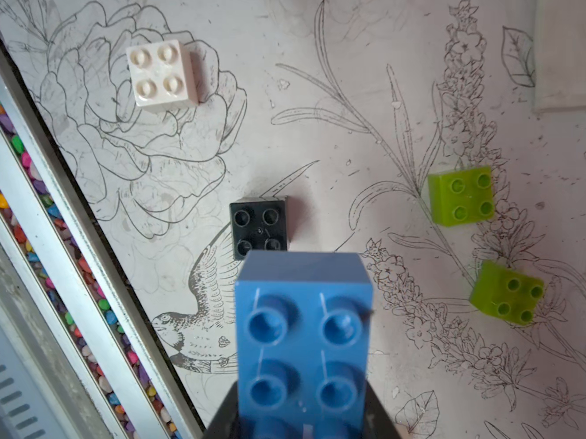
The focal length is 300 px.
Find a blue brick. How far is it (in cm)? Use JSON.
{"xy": [302, 294], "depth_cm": 6.9}
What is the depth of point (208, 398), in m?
0.228
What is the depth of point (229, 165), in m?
0.202
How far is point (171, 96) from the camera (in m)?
0.178
